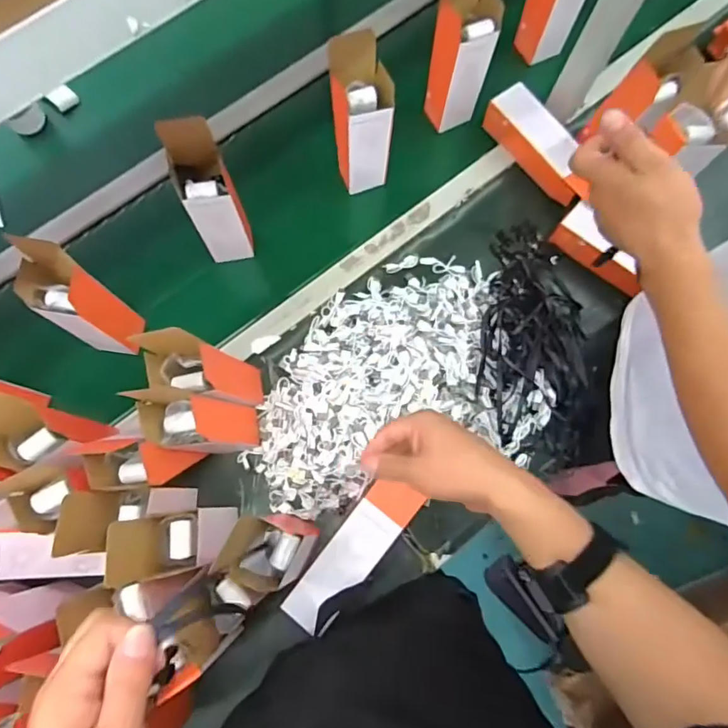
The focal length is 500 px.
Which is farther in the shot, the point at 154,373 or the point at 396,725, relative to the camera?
the point at 154,373

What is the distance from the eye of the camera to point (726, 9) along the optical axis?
0.916m

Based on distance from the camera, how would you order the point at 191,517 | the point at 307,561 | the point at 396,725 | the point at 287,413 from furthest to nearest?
the point at 287,413
the point at 307,561
the point at 191,517
the point at 396,725

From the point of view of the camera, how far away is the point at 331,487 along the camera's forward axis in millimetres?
683

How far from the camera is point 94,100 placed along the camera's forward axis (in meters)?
0.877

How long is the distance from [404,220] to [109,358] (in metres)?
0.556

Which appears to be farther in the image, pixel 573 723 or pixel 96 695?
pixel 573 723

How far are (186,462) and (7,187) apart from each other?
2.037 ft

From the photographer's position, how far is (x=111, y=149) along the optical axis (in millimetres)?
929

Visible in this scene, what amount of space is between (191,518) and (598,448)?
54.5 cm

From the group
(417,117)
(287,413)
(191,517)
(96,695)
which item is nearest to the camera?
(96,695)

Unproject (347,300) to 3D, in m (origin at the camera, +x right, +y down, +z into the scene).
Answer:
(-0.026, -0.096, 0.764)

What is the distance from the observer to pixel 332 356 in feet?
2.392

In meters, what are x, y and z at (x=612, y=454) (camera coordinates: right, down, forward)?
(0.332, 0.122, 0.673)

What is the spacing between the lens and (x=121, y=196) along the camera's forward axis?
31.97 inches

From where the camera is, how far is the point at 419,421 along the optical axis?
0.464 meters

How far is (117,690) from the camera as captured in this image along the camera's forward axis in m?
0.270

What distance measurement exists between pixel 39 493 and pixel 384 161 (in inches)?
25.19

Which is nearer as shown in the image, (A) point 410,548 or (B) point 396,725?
(B) point 396,725

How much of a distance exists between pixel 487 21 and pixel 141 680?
823 millimetres

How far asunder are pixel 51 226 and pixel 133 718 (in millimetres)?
766

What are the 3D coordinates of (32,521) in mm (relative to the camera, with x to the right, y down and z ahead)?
(-354, 168, 519)

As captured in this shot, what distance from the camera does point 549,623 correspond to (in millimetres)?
404
